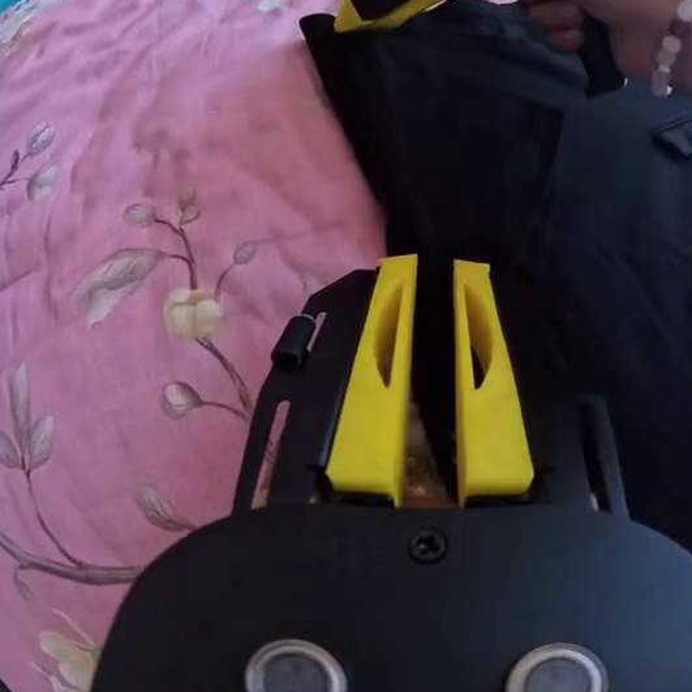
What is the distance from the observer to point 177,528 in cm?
14.6

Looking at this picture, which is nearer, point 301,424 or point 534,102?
point 301,424

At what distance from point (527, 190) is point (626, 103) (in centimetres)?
15.1

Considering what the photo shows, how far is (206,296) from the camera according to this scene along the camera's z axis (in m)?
0.164

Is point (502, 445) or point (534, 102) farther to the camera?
point (534, 102)

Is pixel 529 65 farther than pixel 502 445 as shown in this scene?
Yes

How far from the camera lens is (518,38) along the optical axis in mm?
192

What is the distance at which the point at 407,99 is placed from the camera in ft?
0.603

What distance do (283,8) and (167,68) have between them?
105mm

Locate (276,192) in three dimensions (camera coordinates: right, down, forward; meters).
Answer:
(-0.038, -0.075, 0.176)

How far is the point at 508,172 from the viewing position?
0.174m

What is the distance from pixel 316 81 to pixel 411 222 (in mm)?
122

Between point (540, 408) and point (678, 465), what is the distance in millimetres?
162

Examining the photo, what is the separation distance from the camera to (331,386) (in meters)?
0.085

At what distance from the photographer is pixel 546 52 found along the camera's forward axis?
19.0 cm

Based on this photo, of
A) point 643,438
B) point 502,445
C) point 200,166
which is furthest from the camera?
point 200,166

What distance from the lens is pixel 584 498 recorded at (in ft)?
0.182

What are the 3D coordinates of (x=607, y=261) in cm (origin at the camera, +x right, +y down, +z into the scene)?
(14.3, -4.1, 16.2)

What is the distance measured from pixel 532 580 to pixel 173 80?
0.288 m

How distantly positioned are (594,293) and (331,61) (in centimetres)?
21.4

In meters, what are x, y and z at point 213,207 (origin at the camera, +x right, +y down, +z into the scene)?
(-0.070, -0.065, 0.173)

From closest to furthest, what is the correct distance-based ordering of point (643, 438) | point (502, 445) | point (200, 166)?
point (502, 445), point (643, 438), point (200, 166)

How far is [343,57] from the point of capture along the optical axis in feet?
0.607
